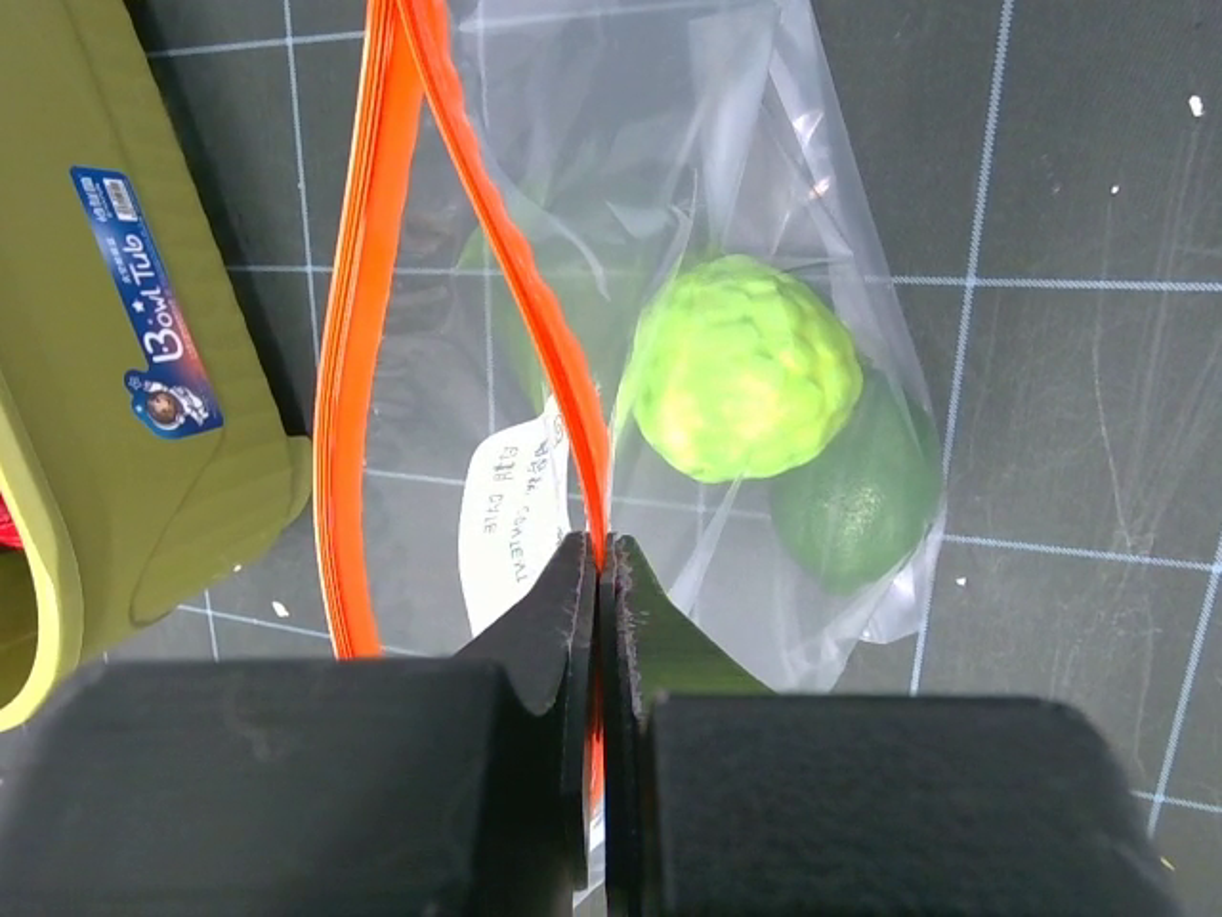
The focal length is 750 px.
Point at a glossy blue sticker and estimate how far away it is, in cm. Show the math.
Pixel: (176, 405)
Opposite edges: (80, 167), (187, 437)
Span in pixels = sqrt((187 - 80)^2 + (437 - 167)^2) = 290 px
Physical span ≈ 11.8 cm
Depth = focal length * physical span / span in pixels = 750 * 11.8 / 290 = 30.5 cm
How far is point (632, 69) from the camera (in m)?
0.313
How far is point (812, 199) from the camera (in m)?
0.305
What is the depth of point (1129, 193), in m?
0.271
